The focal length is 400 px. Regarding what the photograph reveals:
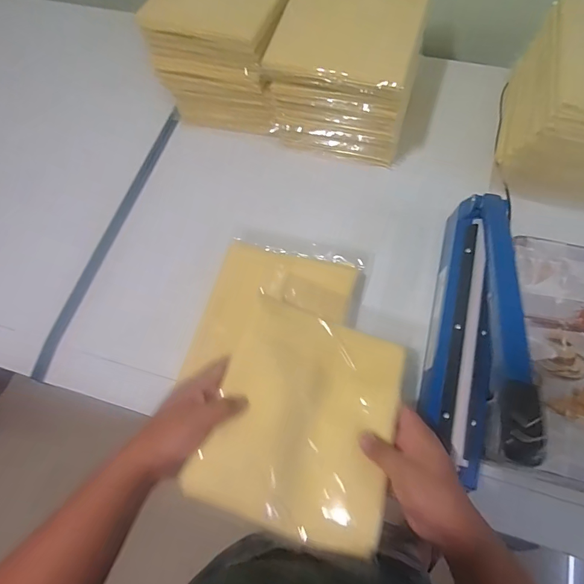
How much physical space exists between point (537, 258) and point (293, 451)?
0.404m

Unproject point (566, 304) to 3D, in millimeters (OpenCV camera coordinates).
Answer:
(358, 16, 504)

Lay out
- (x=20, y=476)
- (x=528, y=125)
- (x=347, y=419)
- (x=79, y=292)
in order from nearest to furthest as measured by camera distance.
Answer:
(x=347, y=419) < (x=528, y=125) < (x=79, y=292) < (x=20, y=476)

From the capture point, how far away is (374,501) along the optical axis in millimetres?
396

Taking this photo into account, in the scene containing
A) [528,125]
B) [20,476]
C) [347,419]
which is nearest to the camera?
[347,419]

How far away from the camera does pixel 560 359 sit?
0.473 metres

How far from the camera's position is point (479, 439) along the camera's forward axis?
1.519 ft

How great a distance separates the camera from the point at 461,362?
1.595 ft

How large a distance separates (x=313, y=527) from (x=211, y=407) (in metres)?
0.152

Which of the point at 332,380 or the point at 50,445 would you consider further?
the point at 50,445

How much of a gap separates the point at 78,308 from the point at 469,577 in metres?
0.624

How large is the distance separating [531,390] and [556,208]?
1.412 feet

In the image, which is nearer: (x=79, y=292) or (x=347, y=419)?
(x=347, y=419)

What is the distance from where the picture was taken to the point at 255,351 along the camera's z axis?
45.4cm

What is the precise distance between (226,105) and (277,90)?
4.33 inches

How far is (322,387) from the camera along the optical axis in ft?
1.474

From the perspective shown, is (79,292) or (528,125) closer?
(528,125)

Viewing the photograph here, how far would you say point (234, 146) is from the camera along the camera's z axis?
0.731 m

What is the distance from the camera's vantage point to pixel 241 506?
38.8cm

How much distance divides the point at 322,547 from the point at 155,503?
22.9cm

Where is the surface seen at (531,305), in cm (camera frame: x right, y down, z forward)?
(30.8, 1.8, 50.0)

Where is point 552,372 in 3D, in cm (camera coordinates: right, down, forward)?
(31.4, 9.7, 46.8)

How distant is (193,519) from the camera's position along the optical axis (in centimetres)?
50.7
